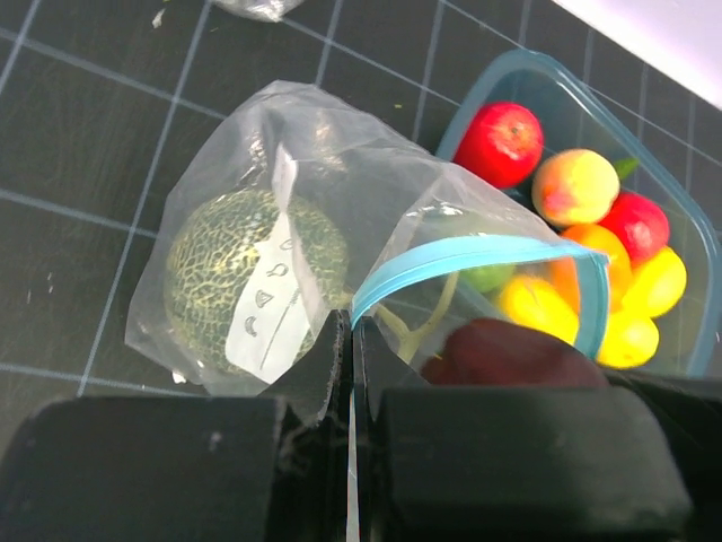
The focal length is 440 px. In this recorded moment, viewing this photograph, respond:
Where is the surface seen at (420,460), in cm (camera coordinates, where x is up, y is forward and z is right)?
(-1.4, 3.3, 0.4)

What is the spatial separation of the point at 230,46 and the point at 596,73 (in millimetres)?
450

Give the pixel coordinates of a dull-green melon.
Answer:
[231,271]

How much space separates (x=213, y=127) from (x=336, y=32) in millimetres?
153

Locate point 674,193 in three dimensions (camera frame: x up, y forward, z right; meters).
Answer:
(0.084, 0.460, 0.327)

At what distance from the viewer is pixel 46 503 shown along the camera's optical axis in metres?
0.030

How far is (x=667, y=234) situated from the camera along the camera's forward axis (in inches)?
17.76

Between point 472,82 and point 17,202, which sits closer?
point 17,202

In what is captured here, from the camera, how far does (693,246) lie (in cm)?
48.1

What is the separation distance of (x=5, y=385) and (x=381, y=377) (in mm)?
302

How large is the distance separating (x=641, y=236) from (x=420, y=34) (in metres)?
0.301

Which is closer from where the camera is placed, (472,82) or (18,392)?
(18,392)

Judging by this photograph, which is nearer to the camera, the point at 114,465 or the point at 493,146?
the point at 114,465

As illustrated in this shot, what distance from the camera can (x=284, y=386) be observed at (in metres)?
0.089

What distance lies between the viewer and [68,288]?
0.299m

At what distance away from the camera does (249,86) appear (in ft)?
1.204

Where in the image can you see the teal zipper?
[474,253]

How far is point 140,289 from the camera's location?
0.316 meters

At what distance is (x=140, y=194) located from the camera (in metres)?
0.324
